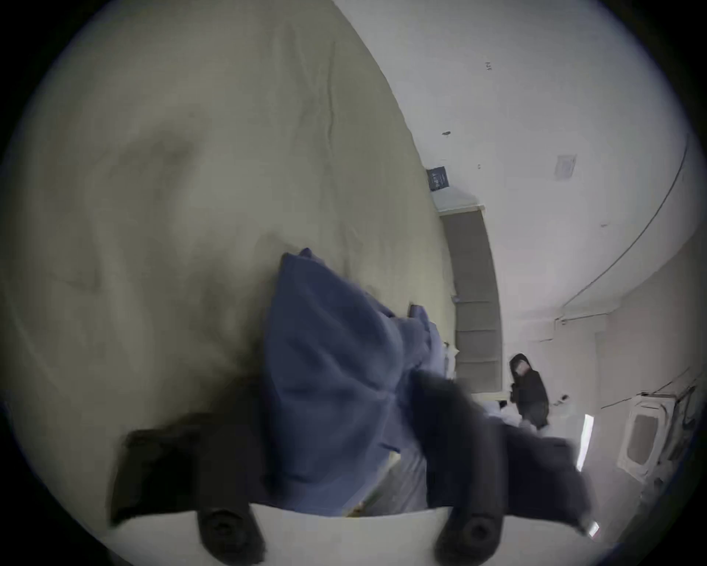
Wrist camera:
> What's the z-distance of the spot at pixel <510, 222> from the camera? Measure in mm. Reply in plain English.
The camera is separated from the spot at pixel <510, 222> by 1311 millimetres.
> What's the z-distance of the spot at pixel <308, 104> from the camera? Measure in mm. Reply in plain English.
The camera is separated from the spot at pixel <308, 104> by 120 millimetres.
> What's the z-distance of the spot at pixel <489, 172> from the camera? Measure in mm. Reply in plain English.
The camera is separated from the spot at pixel <489, 172> by 957 millimetres.
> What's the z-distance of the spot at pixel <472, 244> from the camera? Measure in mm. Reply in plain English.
The camera is separated from the spot at pixel <472, 244> by 1116 millimetres.
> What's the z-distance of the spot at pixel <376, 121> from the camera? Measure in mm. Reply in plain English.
The camera is separated from the spot at pixel <376, 121> by 280 millimetres.
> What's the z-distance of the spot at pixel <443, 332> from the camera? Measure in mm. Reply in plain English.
The camera is separated from the spot at pixel <443, 332> by 748 millimetres.
